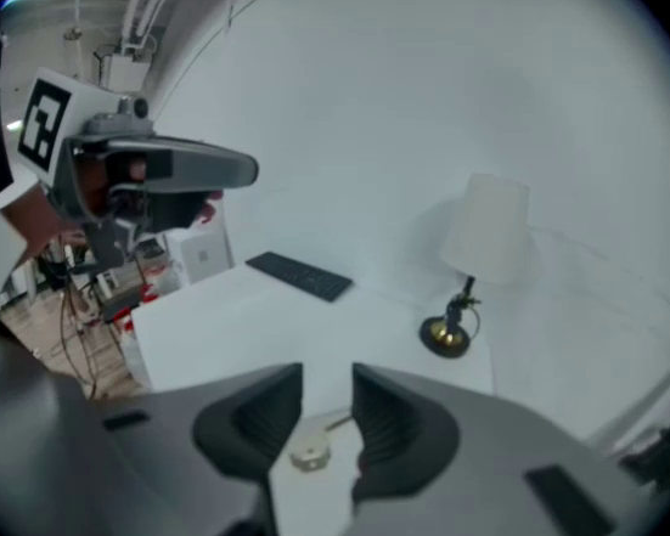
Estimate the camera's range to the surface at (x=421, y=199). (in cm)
Depth: 43.6 cm.
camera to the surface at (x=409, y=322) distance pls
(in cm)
Estimated at 47.6 cm.
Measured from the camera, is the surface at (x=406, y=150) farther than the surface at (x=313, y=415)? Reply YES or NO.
YES
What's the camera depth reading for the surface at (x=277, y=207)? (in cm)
I'd say 71.8 cm.
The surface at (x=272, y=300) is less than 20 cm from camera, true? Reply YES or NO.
NO
